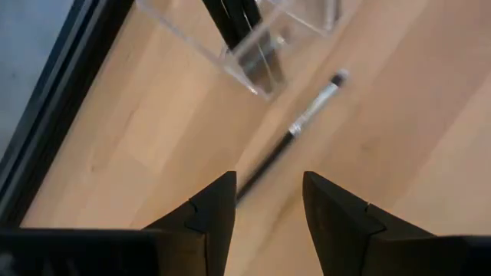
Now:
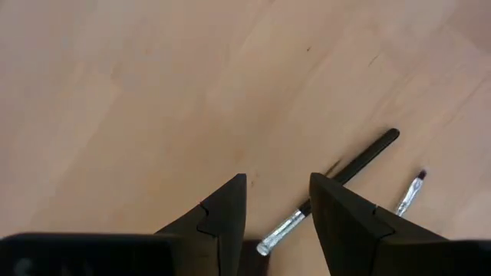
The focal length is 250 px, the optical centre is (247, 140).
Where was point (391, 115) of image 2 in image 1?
out of view
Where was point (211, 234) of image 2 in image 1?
on the gripper
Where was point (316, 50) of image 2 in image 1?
out of view
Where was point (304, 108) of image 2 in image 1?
out of view
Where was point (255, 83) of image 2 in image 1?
out of view
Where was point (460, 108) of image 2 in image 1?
out of view
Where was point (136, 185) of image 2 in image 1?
out of view
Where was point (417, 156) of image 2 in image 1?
out of view
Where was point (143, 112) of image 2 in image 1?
out of view
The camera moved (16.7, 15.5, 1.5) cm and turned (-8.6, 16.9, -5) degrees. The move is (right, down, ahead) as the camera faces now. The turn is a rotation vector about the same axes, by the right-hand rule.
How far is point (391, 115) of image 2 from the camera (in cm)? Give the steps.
In image 1: out of view, so can't triangulate
Depth ≈ 16.5 cm
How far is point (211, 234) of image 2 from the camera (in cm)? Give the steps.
In image 1: it moves with the camera, so can't triangulate
Depth ≈ 6.0 cm
